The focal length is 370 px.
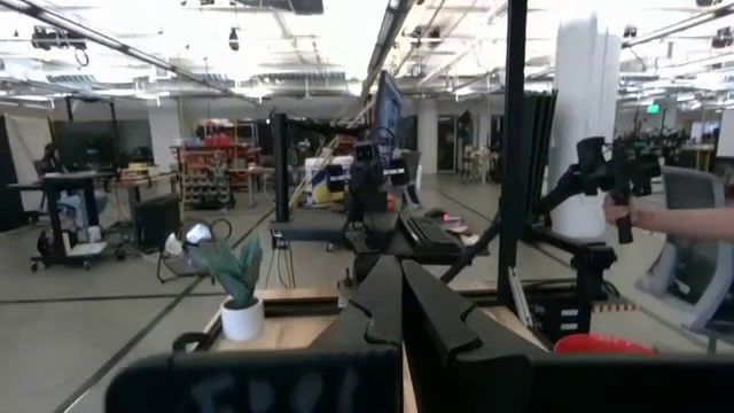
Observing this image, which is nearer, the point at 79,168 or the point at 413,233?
the point at 413,233

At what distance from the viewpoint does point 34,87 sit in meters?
4.85

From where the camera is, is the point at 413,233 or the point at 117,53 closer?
the point at 413,233

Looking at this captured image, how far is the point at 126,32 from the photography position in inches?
179.58

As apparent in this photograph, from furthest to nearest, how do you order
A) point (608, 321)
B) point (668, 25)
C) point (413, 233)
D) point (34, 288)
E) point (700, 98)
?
point (700, 98)
point (668, 25)
point (34, 288)
point (608, 321)
point (413, 233)

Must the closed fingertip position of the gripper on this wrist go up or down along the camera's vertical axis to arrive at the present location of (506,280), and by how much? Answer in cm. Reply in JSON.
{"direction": "down", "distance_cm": 16.7}

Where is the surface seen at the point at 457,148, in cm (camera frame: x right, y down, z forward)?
(115.8, -82.0, 495.1)

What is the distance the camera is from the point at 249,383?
3.6 cm

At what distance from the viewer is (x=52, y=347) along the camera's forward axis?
99.47 inches

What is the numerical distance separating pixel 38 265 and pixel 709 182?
5.68 m

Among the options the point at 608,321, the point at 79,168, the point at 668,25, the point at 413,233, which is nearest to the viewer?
the point at 413,233

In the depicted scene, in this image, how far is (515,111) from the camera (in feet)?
3.00

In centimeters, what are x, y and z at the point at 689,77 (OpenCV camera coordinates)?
(400.9, -166.4, 461.2)

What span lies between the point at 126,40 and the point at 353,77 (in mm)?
2953

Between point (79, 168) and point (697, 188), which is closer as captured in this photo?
point (697, 188)

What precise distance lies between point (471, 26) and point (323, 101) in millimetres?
2191

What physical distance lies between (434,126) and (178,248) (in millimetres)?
3430

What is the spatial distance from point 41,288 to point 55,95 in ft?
9.30

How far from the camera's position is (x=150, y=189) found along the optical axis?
4.96 meters

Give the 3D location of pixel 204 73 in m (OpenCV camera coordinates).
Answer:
(-2.259, -1.861, 5.048)

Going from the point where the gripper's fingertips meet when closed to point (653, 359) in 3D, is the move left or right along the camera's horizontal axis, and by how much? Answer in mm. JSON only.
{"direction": "right", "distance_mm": 18}

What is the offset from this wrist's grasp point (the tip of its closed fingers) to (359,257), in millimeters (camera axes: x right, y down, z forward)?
(-38, 107, 881)

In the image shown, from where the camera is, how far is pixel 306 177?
1.63m

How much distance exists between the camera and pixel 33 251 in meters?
4.49

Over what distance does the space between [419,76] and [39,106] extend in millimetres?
5091

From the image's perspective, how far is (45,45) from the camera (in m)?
4.67

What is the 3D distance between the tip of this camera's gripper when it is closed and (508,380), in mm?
67
